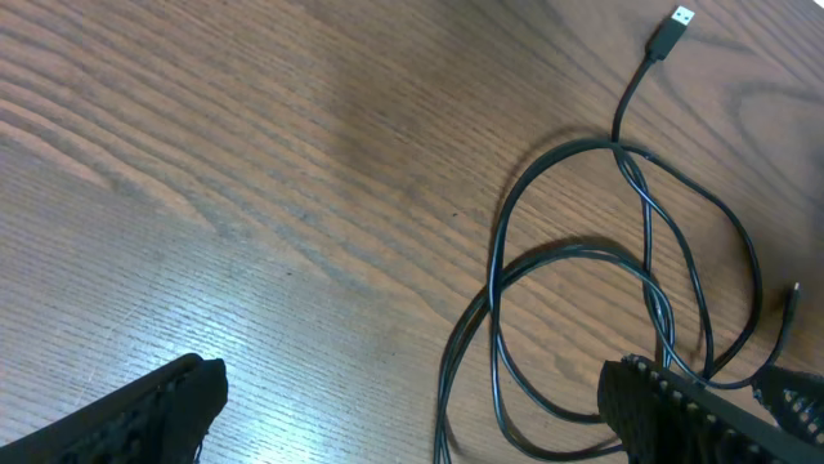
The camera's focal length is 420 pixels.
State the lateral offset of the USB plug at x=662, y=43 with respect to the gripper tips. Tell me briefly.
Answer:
About 17.7cm right.
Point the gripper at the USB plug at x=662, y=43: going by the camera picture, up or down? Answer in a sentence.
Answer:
Go up to aim at the USB plug at x=662, y=43.
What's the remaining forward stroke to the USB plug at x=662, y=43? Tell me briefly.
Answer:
Close to 25.5cm.
